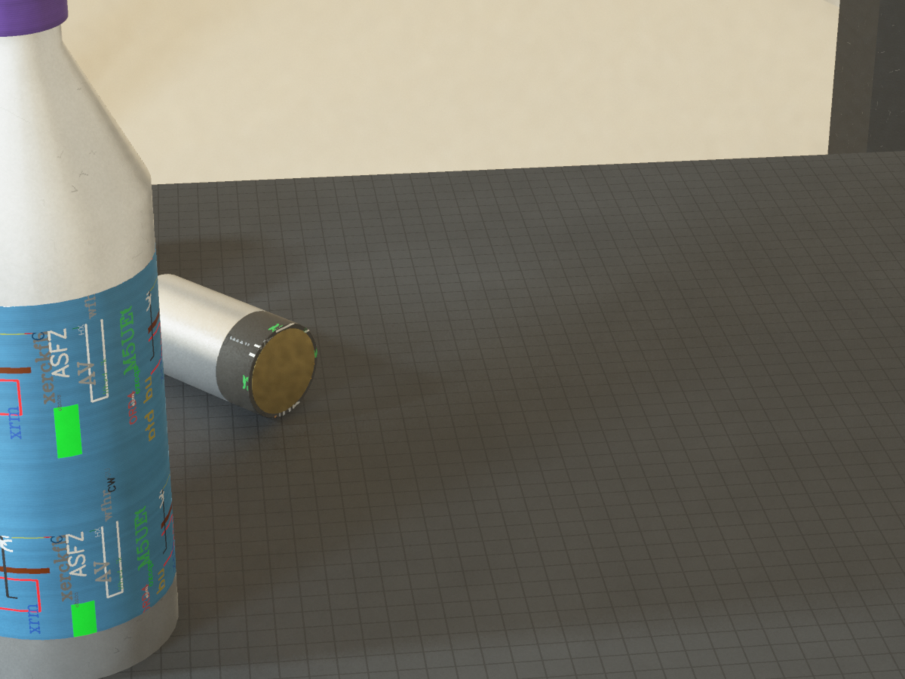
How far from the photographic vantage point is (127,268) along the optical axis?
57.2 centimetres

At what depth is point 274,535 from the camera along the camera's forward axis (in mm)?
680

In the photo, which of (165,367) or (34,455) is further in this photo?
(165,367)

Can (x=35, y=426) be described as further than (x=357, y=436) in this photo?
No

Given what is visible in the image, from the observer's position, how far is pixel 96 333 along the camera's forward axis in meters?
0.570

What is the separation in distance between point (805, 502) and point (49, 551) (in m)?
0.242

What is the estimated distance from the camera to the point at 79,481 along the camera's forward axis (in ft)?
1.918

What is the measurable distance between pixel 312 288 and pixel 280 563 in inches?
7.62

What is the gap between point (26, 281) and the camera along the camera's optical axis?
0.556 m

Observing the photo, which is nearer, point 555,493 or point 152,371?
point 152,371

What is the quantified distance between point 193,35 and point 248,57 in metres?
0.144

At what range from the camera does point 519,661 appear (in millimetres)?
620

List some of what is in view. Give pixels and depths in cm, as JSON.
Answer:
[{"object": "battery", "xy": [234, 348], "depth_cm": 73.4}]

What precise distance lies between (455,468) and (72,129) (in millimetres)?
208

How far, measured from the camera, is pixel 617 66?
3387 millimetres

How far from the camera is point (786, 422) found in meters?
0.745

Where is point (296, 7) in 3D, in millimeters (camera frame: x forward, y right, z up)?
(3644, -255, 542)

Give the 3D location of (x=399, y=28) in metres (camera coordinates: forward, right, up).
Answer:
(3.547, -0.084, 0.494)
